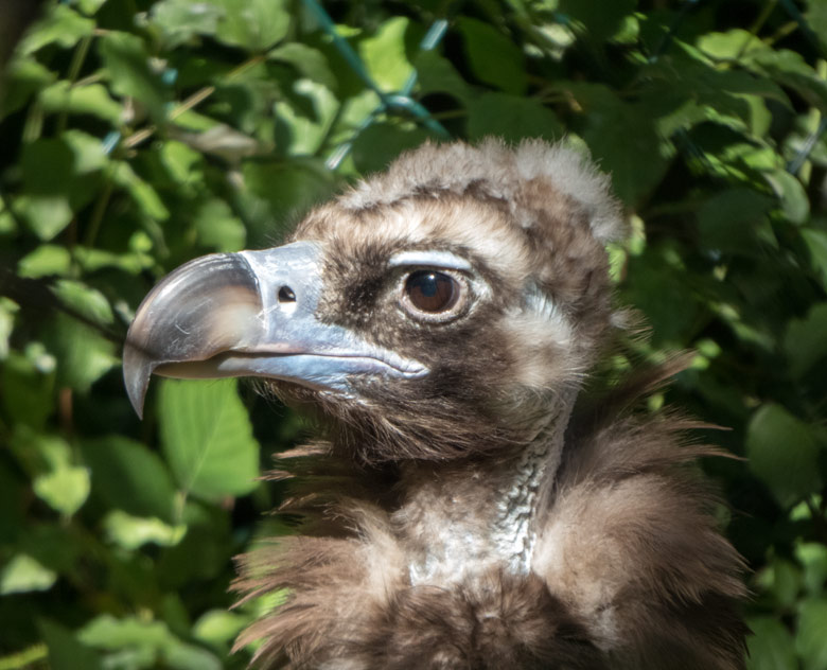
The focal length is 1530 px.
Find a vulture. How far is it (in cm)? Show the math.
Location: (459, 427)
Edges: (302, 219), (650, 669)
Apparent span = √((650 - 302)² + (669 - 219)²) = 569 px
Real span ≈ 16.6 cm
Depth = focal length · real span / apparent span = 1530 · 16.6 / 569 = 44.6 cm
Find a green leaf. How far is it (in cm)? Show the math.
Location: (208, 438)
Edges: (182, 382), (233, 494)
Apparent span = √((233 - 182)² + (494 - 382)²) = 123 px
Real span ≈ 4.8 cm
Depth = focal length · real span / apparent span = 1530 · 4.8 / 123 = 59.7 cm
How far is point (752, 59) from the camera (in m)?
0.540
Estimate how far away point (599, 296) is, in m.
0.459
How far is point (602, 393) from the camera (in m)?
0.478
